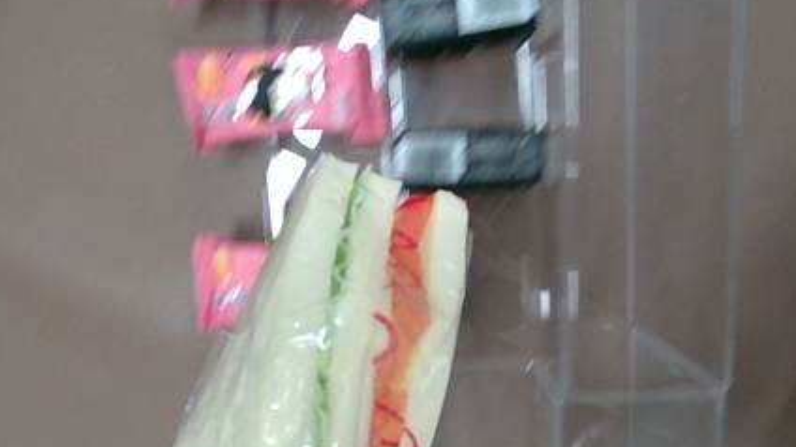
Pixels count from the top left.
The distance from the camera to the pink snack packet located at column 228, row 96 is 42.0 cm.
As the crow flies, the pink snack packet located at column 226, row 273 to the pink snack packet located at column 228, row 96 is 10.4 cm.
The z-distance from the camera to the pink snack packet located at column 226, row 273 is 44.2 cm.
